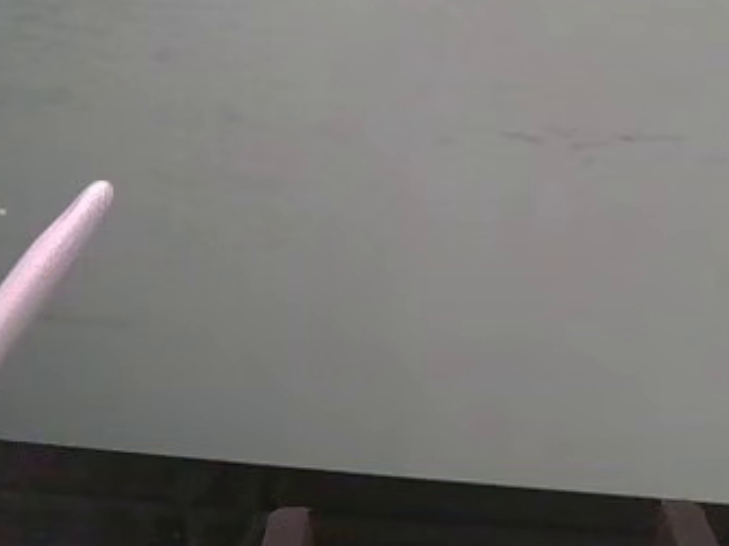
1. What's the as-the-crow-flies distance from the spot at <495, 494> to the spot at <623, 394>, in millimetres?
About 358mm
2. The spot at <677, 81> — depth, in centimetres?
About 65.8cm
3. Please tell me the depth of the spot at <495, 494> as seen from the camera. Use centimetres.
About 41.6cm
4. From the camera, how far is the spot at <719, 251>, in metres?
About 0.693m
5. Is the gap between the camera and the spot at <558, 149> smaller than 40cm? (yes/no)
No
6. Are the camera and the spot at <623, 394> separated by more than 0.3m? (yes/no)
Yes
